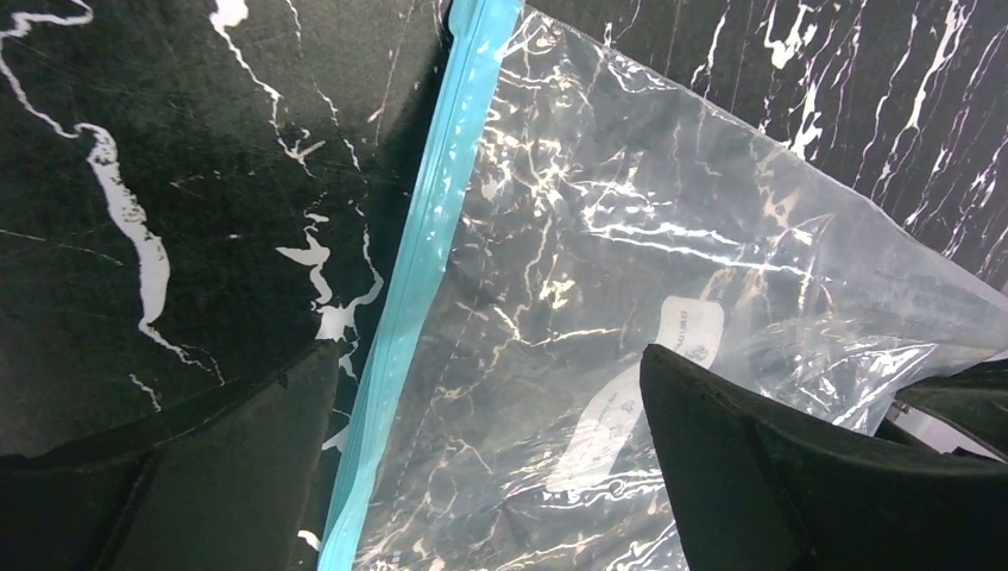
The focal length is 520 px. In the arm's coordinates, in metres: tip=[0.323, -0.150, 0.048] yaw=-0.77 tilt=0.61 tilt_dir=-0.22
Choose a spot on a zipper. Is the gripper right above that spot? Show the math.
Zipper: pixel (429, 274)
Going straight down, the gripper lands at: (440, 301)
Offset right in the image ≈ -0.003 m
Offset up in the image ≈ 0.012 m
Image right, in the arm's axes = (cos(yaw), sin(yaw)) = (cos(-0.77), sin(-0.77)) = (0.718, -0.696)
Image up, in the arm's axes = (-sin(yaw), cos(yaw)) = (0.696, 0.718)
Move = offset right × image right + offset up × image up = -0.003 × (0.718, -0.696) + 0.012 × (0.696, 0.718) = (0.006, 0.011) m
New position = tip + move = (0.323, -0.150) + (0.006, 0.011) = (0.329, -0.139) m
Distance to move = √(0.006² + 0.011²) = 0.013 m
Lined up (within 0.02 m)? 0.013 < 0.02, so yes
